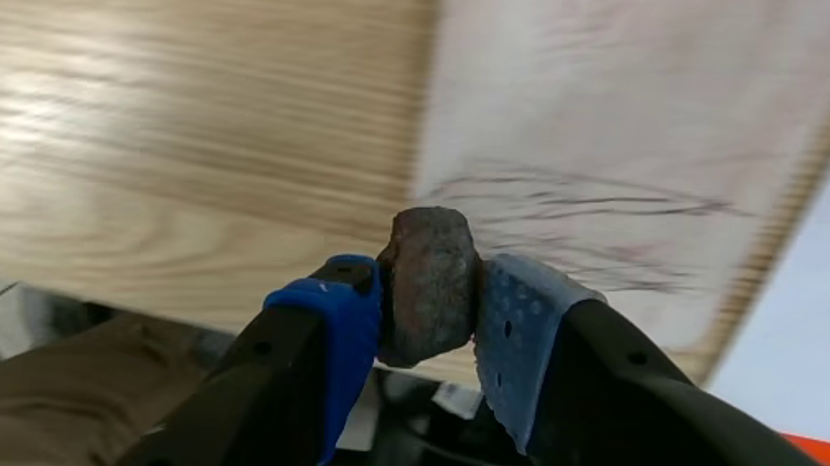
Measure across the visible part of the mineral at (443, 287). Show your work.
Real size ≈ 2.1 cm
Endpoints: (386, 287), (478, 287)
Size in pixels = 478 - 386 = 92 px
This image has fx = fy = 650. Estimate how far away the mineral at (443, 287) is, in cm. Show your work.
Distance from the camera = focal length * real size / size in pixels = 650 * 2.1 / 92 = 14.8 cm
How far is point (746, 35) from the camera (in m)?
0.10
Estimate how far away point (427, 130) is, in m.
0.12
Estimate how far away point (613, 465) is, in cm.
10.3
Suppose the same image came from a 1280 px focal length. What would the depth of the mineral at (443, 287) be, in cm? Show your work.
Distance from the camera = focal length * real size / size in pixels = 1280 * 2.1 / 92 = 29.2 cm
